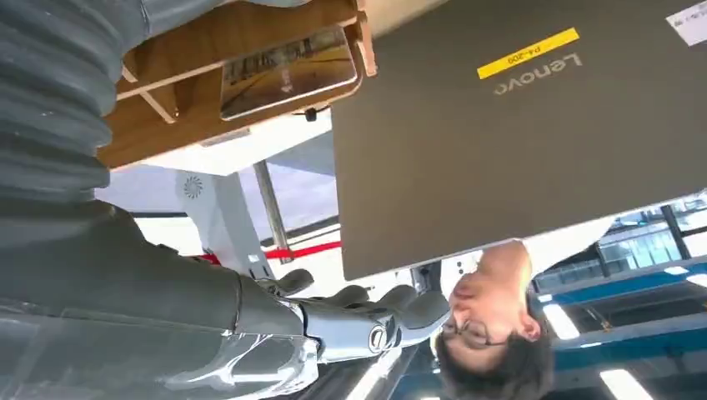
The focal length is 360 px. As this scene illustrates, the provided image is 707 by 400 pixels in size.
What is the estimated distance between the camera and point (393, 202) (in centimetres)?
29.0

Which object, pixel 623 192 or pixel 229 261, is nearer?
pixel 623 192

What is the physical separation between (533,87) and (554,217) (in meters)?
0.105

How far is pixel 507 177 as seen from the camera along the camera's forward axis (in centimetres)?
25.3

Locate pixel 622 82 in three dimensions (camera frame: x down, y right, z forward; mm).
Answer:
(-82, 181, 241)

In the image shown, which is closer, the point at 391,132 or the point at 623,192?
the point at 623,192

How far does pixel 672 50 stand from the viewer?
234mm

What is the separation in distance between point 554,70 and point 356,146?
169 mm

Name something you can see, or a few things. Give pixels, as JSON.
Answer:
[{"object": "holder", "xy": [157, 124]}, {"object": "card", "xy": [283, 72]}]

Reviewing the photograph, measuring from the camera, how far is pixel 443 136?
0.956 feet

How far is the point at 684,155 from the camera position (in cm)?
20.9

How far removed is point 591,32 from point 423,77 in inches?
5.09

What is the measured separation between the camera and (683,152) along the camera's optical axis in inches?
8.27

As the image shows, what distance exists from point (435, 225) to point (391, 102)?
131 millimetres

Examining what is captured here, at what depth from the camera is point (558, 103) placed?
25.6cm

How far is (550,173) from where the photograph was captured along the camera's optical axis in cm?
24.0

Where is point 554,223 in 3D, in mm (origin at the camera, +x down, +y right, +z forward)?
(13, 126, 227)
